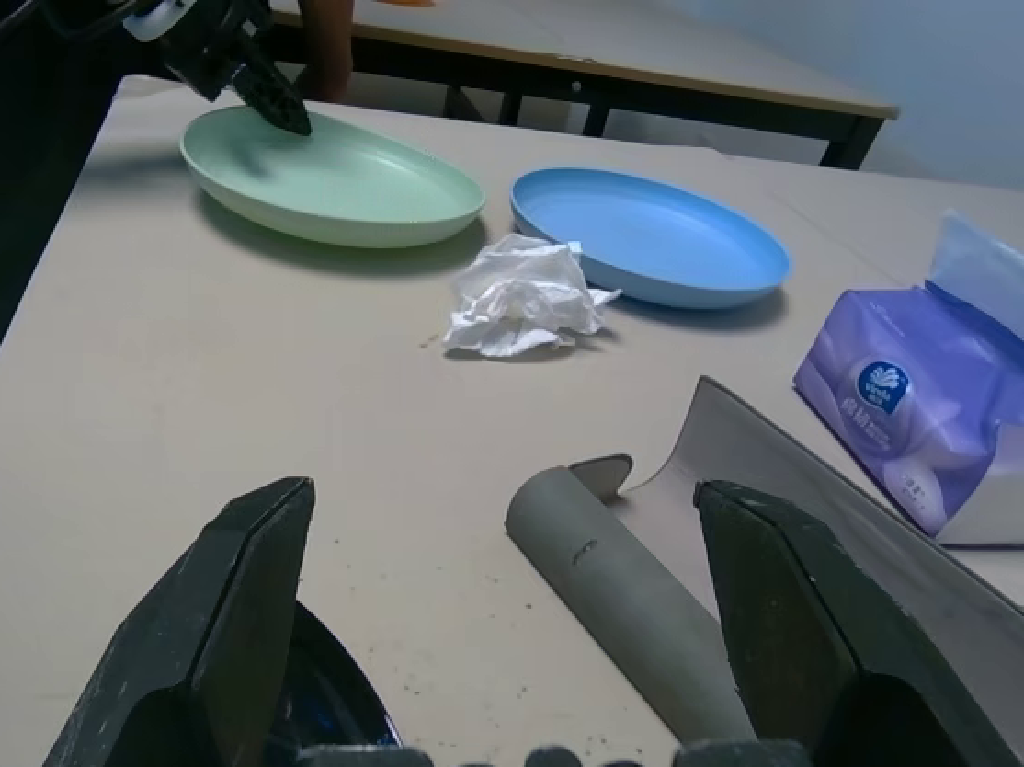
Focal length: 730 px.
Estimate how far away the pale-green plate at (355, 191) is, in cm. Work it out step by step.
Real size ≈ 18.3 cm
Opposite edges: (186, 132), (462, 229)
Size in the image = √((462 − 186)² + (229 − 132)²) = 293 px
Depth = focal length × real size ÷ size in the image = 730 × 18.3 ÷ 293 = 45.6 cm
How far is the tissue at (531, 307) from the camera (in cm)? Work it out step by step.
Real size ≈ 5.5 cm
Opposite edges: (525, 350), (542, 241)
Size in the image = √((542 − 525)² + (350 − 241)²) = 110 px
Depth = focal length × real size ÷ size in the image = 730 × 5.5 ÷ 110 = 36.5 cm
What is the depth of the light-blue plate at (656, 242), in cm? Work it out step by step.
Real size ≈ 18.1 cm
Opposite edges: (512, 197), (780, 282)
Size in the image = √((780 − 512)² + (282 − 197)²) = 281 px
Depth = focal length × real size ÷ size in the image = 730 × 18.1 ÷ 281 = 47.0 cm
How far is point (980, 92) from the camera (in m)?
1.543
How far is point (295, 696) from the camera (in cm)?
18.4
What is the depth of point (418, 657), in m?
0.213
